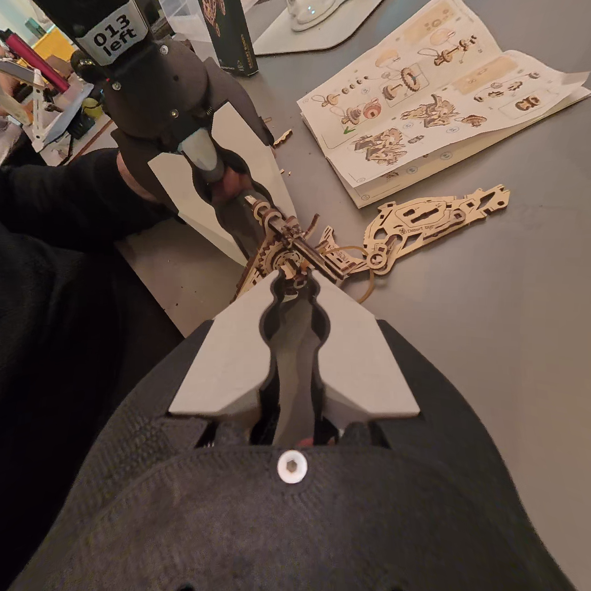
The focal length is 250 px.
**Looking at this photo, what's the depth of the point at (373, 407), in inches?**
2.5

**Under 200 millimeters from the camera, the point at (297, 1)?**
No.

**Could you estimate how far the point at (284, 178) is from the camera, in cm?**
26.0

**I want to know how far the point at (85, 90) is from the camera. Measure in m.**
0.696

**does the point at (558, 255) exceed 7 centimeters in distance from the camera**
Yes.

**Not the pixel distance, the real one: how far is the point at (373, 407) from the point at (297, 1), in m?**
0.640

